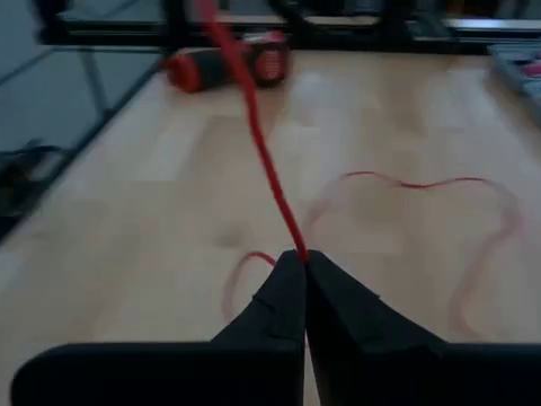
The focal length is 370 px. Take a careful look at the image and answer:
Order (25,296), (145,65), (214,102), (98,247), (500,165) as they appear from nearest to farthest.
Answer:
(25,296)
(98,247)
(500,165)
(214,102)
(145,65)

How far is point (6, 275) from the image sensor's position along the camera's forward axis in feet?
0.92

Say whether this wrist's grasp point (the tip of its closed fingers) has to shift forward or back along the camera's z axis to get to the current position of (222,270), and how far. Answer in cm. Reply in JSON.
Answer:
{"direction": "forward", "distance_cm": 17.0}

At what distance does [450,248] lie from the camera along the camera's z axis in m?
0.29

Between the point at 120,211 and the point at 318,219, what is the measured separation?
0.583 ft

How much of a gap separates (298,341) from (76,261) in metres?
0.28

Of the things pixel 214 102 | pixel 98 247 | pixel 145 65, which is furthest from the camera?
pixel 145 65

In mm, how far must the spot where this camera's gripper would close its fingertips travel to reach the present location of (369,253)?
191

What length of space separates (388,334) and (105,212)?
0.32m

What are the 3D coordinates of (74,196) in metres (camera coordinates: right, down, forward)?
(-0.187, -0.006, 0.347)

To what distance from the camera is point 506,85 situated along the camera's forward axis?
48.8 centimetres

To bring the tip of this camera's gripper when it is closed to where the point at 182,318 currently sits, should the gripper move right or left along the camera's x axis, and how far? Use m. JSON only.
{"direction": "left", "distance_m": 0.071}

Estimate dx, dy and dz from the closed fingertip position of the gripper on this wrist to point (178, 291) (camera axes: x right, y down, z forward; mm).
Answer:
(-77, 45, 156)

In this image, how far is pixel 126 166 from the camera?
1.248ft

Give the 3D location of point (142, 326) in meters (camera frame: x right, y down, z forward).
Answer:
(-0.086, 0.083, 0.245)

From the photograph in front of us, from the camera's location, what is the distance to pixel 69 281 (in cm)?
27.4

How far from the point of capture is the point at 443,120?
0.43 meters

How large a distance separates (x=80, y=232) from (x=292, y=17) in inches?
18.43

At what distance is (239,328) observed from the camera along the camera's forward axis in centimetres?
6.2

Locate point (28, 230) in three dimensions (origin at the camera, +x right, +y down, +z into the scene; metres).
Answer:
(-0.211, 0.024, 0.316)

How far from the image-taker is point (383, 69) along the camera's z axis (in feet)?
1.77

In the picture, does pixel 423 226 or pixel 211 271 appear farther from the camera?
pixel 423 226

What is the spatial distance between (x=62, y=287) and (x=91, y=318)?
0.04m

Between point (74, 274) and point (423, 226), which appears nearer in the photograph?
point (74, 274)

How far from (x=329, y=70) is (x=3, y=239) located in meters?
0.45

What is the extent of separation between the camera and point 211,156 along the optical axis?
0.39 meters

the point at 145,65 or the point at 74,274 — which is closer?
the point at 74,274
